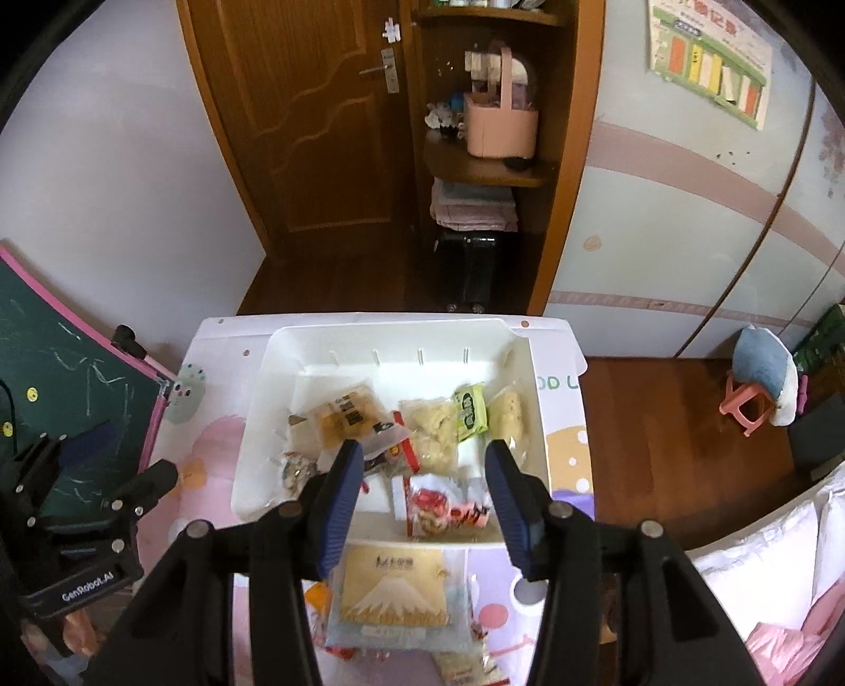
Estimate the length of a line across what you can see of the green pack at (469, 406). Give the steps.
Physical size: about 5.8 cm
Opposite edges: (467, 386), (473, 435)
Apparent size = sqrt((473 - 467)^2 + (435 - 386)^2) = 49 px
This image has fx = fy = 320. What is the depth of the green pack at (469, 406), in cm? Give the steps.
Depth = focal length * physical size / apparent size = 320 * 5.8 / 49 = 37.9 cm
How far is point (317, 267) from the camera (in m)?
1.537
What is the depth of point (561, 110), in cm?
45.3
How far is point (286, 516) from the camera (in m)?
0.070
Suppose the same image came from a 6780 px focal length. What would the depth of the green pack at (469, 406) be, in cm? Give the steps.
Depth = focal length * physical size / apparent size = 6780 * 5.8 / 49 = 802.5 cm
